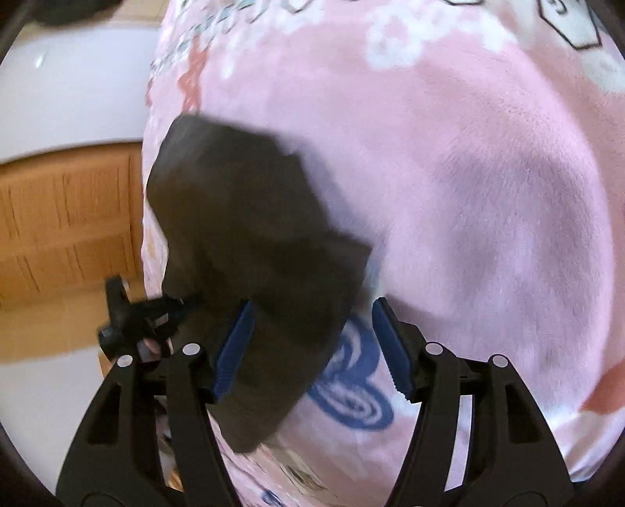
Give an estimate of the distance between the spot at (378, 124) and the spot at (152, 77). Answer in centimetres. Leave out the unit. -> 84.9
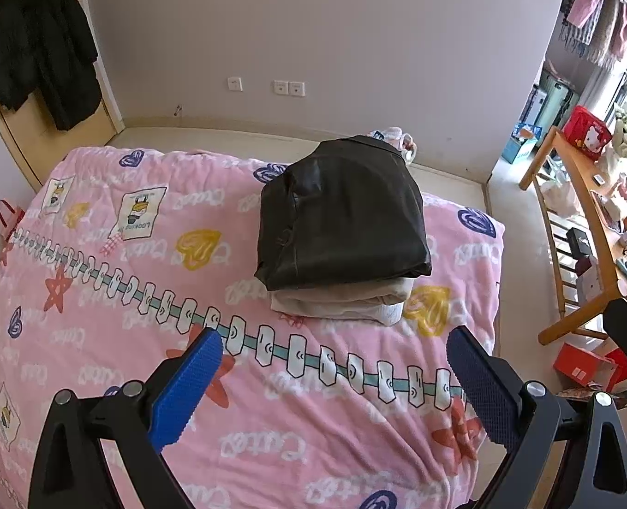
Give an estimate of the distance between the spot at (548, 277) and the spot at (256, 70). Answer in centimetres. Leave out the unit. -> 191.3
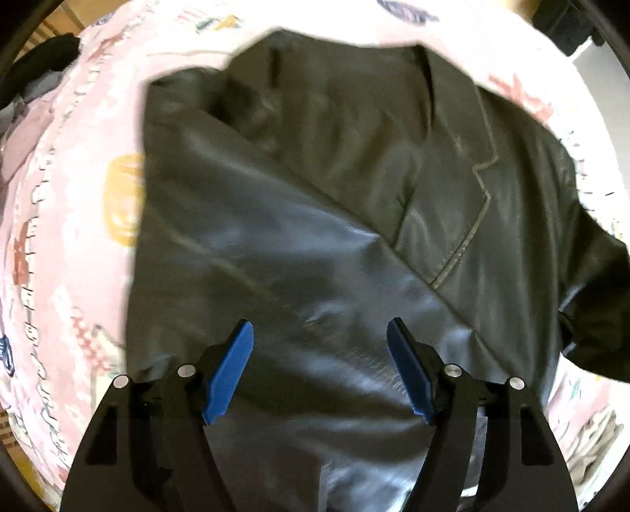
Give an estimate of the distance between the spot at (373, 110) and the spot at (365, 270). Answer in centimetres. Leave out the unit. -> 14.9
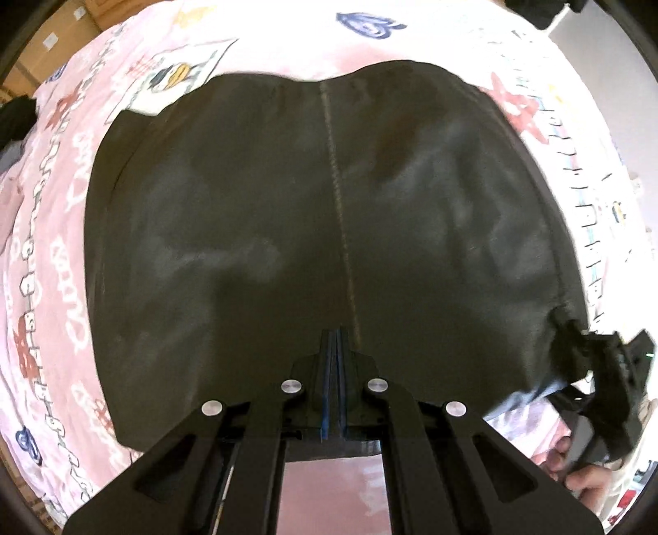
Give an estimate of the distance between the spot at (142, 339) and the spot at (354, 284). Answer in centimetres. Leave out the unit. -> 18.8
